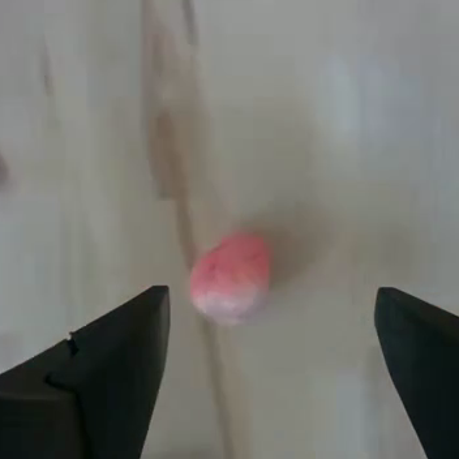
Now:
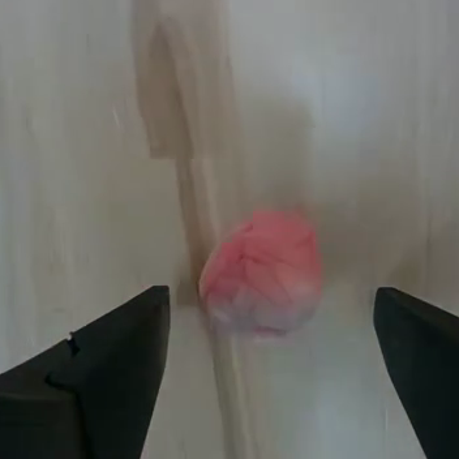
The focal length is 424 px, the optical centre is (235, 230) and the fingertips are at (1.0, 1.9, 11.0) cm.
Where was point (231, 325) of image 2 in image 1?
[207, 313]
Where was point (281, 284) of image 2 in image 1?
[238, 285]
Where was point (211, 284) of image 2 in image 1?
[194, 286]
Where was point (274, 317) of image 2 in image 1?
[234, 308]
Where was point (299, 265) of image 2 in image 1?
[249, 272]
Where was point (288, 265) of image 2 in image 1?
[243, 272]
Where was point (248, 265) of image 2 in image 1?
[217, 272]
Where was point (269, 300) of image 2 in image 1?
[230, 296]
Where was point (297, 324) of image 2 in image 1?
[251, 312]
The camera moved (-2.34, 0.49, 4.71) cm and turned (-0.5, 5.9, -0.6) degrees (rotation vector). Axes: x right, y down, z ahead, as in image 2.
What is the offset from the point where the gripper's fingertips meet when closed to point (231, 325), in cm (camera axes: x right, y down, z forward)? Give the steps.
Match in image 1: (207, 313)
Lens distortion: small
Corrected for the turn = (207, 313) rotated by (0.5, -5.9, 0.6) degrees = (162, 310)
Disparity in x = 162 - 231 = -69 px
Pixels from centre = 162 - 235 = -73 px
Depth = (focal length * move right - pixels from centre * move ahead) / disparity = (424 * (-2.34) - (-73) * 4.71) / (-69) = (-992.16 - (-343.83)) / (-69) = -648.33 / (-69) = 9.4 cm
Right of the camera = (x - centre x) * depth / focal length = (231 - 235) * 9.4 / 424 = -0.1 cm
Down from the camera = (y - centre y) * depth / focal length = (325 - 230) * 9.4 / 424 = 2.1 cm
Offset = (right, down, depth) - fingertips = (-0.1, 2.1, 9.4) - (1.0, 1.9, 11.0) = (-1.1, 0.2, -1.6) cm
Between the fingers? yes
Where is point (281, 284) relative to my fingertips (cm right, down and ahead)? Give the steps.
Match in image 1: (238, 285)
Lens distortion: small
Corrected for the turn = (238, 285) rotated by (0.5, -5.9, 0.6) degrees = (194, 281)
Disparity in x = 194 - 281 = -87 px
Pixels from centre = 194 - 235 = -41 px
Depth = (focal length * move right - pixels from centre * move ahead) / disparity = (424 * (-2.34) - (-41) * 4.71) / (-87) = (-992.16 - (-193.11)) / (-87) = -799.05 / (-87) = 9.2 cm
Right of the camera = (x - centre x) * depth / focal length = (281 - 235) * 9.2 / 424 = 1.0 cm
Down from the camera = (y - centre y) * depth / focal length = (284 - 230) * 9.2 / 424 = 1.2 cm
Offset = (right, down, depth) - fingertips = (1.0, 1.2, 9.2) - (1.0, 1.9, 11.0) = (0.0, -0.7, -1.8) cm
Between the fingers? maybe
